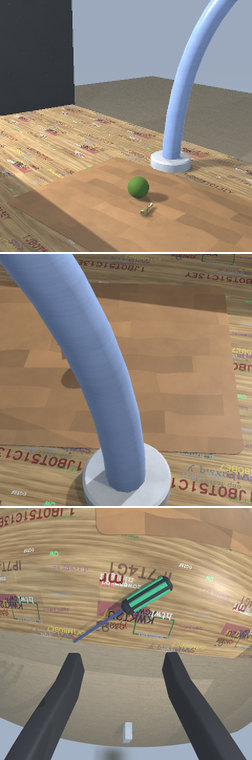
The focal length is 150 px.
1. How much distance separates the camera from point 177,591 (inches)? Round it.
It's roughly 6 inches from the lens.
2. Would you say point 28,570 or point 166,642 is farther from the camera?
That would be point 166,642.
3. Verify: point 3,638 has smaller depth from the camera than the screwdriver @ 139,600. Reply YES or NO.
NO
